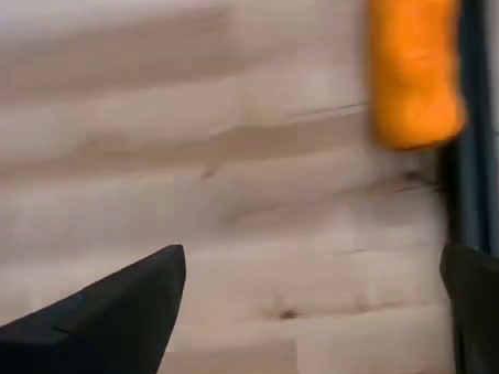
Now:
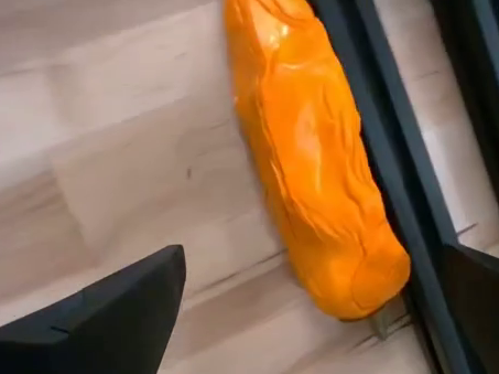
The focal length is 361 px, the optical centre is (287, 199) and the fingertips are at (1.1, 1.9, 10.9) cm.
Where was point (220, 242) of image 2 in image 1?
[323, 85]
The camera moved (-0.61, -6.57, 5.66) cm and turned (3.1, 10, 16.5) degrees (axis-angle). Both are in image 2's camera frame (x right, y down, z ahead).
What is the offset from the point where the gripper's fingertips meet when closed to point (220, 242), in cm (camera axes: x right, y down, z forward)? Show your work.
Same point in image 1: (323, 85)
Lens distortion: small
Corrected for the turn = (323, 85) rotated by (-3.1, -10, -16.5) degrees = (230, 109)
Shift in y = 109 − 242 = -133 px
Pixels from centre = 109 − 199 = -90 px
Depth = (focal length × move down − pixels from centre × move ahead) / shift = (361 × (-6.57) − (-90) × 5.66) / (-133) = (-2371.77 − (-509.4)) / (-133) = -1862.37 / (-133) = 14.0 cm
Right of the camera = (x − centre x) × depth / focal length = (220 − 287) × 14.0 / 361 = -2.6 cm
Down from the camera = (y − centre y) × depth / focal length = (242 − 199) × 14.0 / 361 = 1.7 cm
Offset = (right, down, depth) − fingertips = (-2.6, 1.7, 14.0) − (1.1, 1.9, 10.9) = (-3.7, -0.2, 3.1) cm
Would the fingertips close on that exact spot? no
